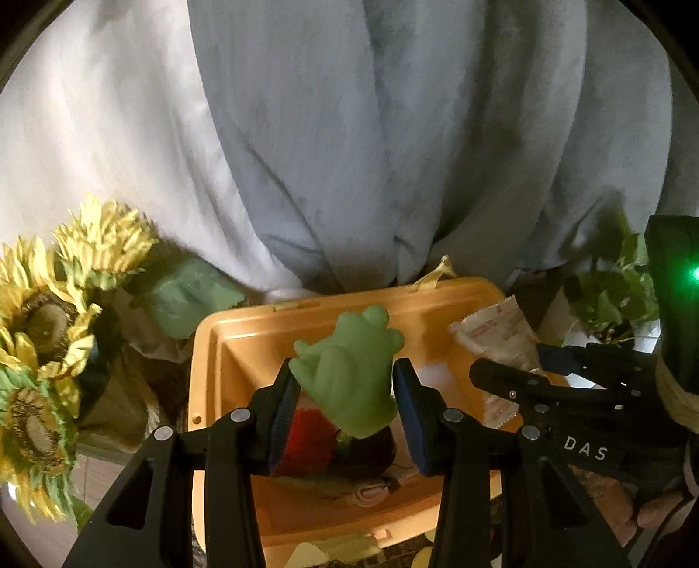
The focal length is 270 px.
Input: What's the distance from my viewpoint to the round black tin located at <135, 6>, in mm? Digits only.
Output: No round black tin in this image.
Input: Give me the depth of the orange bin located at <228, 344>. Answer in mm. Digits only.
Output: 214
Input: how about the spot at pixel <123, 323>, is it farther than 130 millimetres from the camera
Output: Yes.
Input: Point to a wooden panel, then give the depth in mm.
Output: Not in view.
